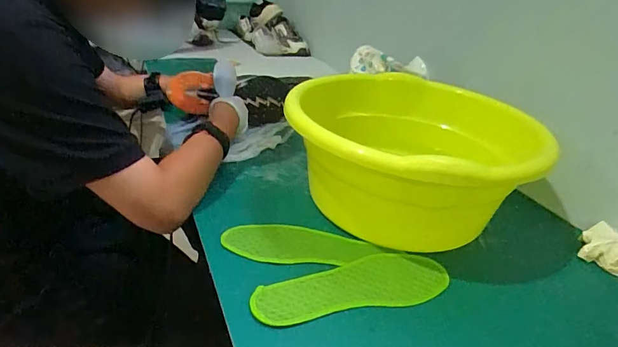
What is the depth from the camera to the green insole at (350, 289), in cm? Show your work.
Edges: (249, 305), (447, 273)
Actual size across the line of sight ≈ 25.1 cm
Size in the image = sqrt((447 - 249)^2 + (305 - 273)^2) = 201 px
Focal length ≈ 400 px
Depth = focal length * actual size / size in the image = 400 * 25.1 / 201 = 50.0 cm
